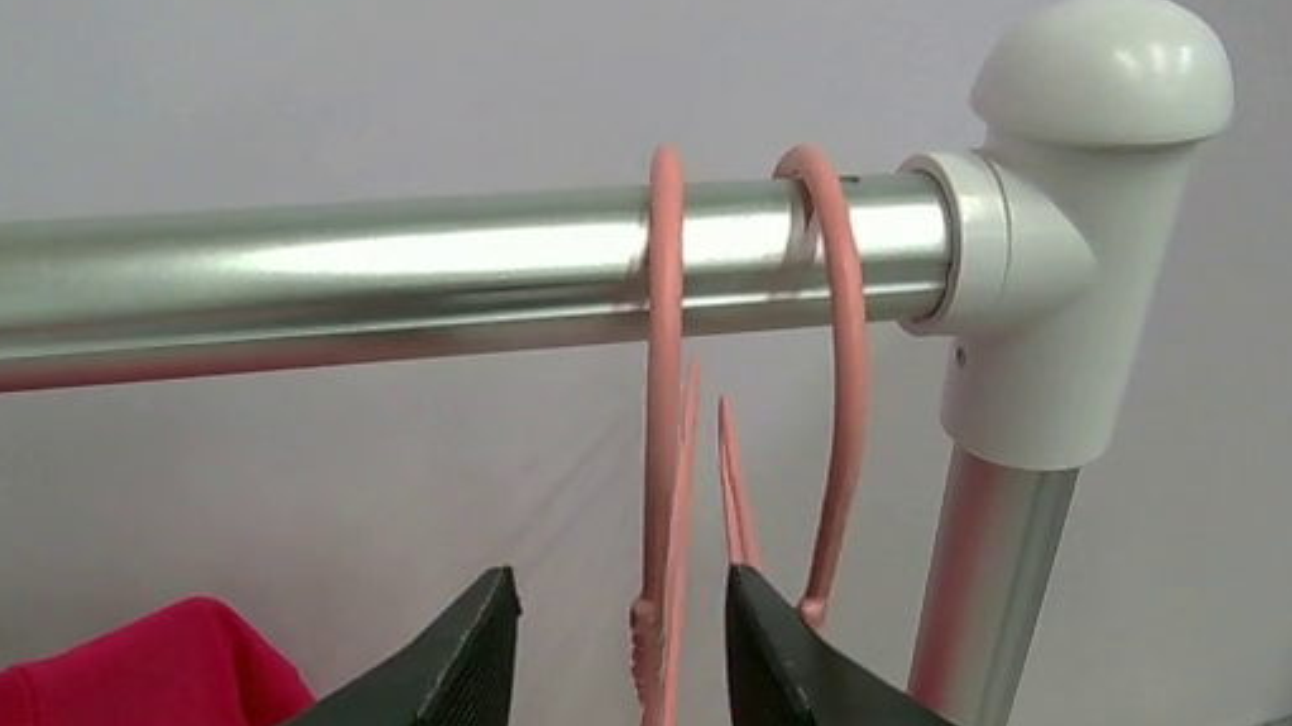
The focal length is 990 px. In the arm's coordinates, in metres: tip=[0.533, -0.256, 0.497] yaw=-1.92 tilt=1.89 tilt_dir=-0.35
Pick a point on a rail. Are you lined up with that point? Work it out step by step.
Rail: pixel (266, 279)
Going straight down, the gripper lands at: (615, 590)
Offset right in the picture ≈ -0.040 m
Offset up in the picture ≈ -0.007 m (measured in the arm's xy plane; from this camera angle, the point appears above the landing spot)
Picture right, in the arm's axes = (cos(yaw), sin(yaw)) = (cos(-1.92), sin(-1.92)) = (-0.342, -0.940)
Picture up, in the arm's axes = (-sin(yaw), cos(yaw)) = (0.940, -0.342)
Move = offset right × picture right + offset up × picture up = -0.040 × (-0.342, -0.940) + (-0.007) × (0.940, -0.342) = (0.007, 0.040) m
New position = tip + move = (0.533, -0.256) + (0.007, 0.040) = (0.540, -0.216) m
Length of the move = √(0.007² + 0.040²) = 0.041 m
Lined up (within 0.02 m)? 0.041 ≥ 0.02, so no
